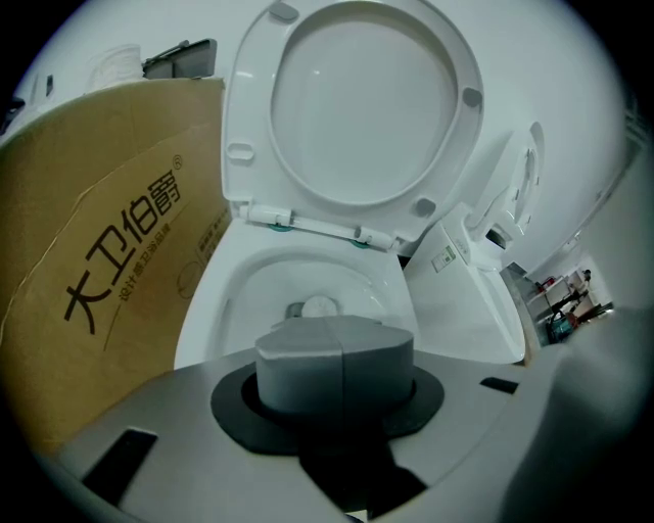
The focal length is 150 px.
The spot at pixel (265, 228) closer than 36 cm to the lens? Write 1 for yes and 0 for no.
1

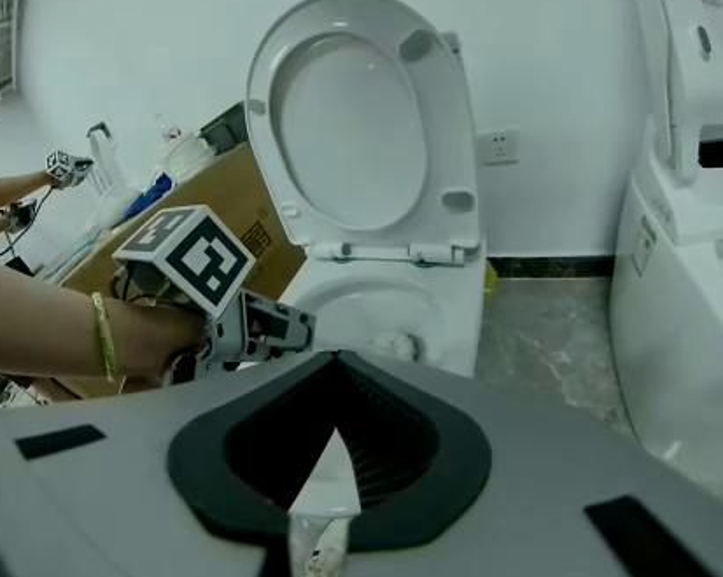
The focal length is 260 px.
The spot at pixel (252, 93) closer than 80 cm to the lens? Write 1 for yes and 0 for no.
1

